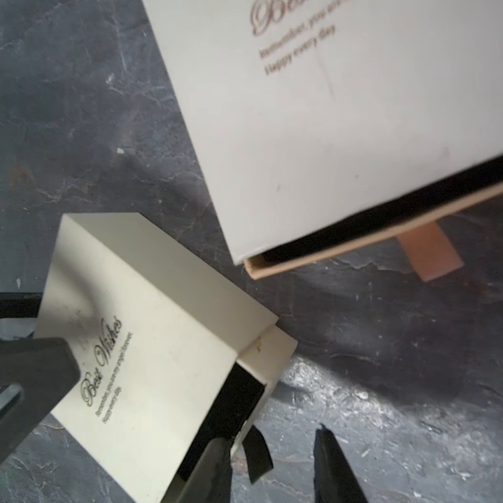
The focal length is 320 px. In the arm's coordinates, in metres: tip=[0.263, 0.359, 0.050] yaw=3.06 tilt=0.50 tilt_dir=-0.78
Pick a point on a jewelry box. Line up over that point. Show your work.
Jewelry box: pixel (153, 360)
Where the gripper would land: (307, 401)
Offset right in the image: about -0.046 m
Offset up in the image: about 0.021 m
Image right, in the arm's axes = (cos(yaw), sin(yaw)) = (cos(3.06), sin(3.06)) = (-0.997, 0.082)
Image up, in the arm's axes = (-sin(yaw), cos(yaw)) = (-0.082, -0.997)
Move = offset right * image right + offset up * image up = -0.046 * (-0.997, 0.082) + 0.021 * (-0.082, -0.997) = (0.044, -0.025) m
Goal = tip + move = (0.263, 0.359) + (0.044, -0.025) = (0.307, 0.334) m
Length of the move = sqrt(0.044^2 + (-0.025)^2) = 0.051 m
Lined up to begin with (within 0.02 m)? 0.051 >= 0.02, so no
